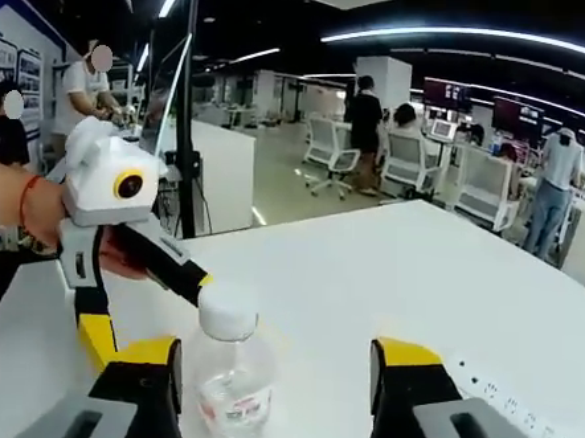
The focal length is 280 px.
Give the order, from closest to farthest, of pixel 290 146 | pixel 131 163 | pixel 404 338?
pixel 131 163 → pixel 404 338 → pixel 290 146

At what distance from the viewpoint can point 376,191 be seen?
319.8cm

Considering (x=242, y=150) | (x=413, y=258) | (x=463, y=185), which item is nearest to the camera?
(x=413, y=258)

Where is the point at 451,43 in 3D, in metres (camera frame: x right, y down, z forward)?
(2.925, -3.093, 3.645)

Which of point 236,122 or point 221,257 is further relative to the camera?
point 236,122

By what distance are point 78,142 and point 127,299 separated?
0.27m

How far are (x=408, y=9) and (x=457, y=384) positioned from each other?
4.32m

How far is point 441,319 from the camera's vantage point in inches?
14.74

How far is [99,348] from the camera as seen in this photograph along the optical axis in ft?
0.39

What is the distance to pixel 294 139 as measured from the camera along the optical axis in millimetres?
4676

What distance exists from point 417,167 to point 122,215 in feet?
9.05

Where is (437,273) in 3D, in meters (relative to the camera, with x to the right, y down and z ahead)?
(0.292, 0.108, 0.501)

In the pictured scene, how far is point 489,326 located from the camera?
35.3 centimetres

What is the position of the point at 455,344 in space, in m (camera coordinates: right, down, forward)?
(0.238, 0.179, 0.322)

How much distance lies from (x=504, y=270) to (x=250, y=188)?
1812 millimetres

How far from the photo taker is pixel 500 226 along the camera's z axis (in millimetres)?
1864

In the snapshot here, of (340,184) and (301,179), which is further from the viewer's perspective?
(301,179)

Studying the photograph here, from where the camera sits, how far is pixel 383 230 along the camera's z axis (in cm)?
66.8

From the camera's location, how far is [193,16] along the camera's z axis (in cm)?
45.1

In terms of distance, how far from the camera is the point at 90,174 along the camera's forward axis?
16.0 cm

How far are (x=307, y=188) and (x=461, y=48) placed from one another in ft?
13.33

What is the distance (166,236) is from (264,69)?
5302 millimetres

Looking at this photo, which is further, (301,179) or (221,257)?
(301,179)
